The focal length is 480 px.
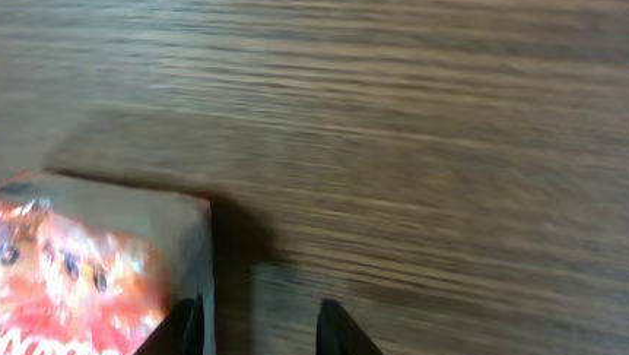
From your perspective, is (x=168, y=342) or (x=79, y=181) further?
(x=79, y=181)

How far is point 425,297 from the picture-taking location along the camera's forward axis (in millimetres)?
106

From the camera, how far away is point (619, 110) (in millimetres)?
88

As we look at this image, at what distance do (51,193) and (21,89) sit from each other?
0.028 m

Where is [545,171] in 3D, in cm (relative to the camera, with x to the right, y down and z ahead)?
(4.2, -0.1, 9.3)

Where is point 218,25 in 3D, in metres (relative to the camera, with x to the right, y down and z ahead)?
(-0.020, -0.032, 0.095)

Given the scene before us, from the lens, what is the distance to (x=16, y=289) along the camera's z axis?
0.100 meters

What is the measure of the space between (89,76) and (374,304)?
0.083m

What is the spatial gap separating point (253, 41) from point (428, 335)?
7.3 centimetres

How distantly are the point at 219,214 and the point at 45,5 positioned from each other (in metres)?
0.063

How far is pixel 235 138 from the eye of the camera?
10.2 centimetres

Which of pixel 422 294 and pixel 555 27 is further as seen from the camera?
pixel 422 294

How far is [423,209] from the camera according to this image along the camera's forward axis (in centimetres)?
10.0

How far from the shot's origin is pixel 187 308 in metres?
0.085

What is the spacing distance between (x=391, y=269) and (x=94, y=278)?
63 mm

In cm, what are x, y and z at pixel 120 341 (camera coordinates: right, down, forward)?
(-4.0, 3.4, 9.6)

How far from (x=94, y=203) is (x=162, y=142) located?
0.81 inches

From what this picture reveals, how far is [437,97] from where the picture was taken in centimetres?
9.2

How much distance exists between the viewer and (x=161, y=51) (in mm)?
99

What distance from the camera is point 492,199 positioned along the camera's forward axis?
9.7 centimetres

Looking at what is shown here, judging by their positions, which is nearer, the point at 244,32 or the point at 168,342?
the point at 168,342
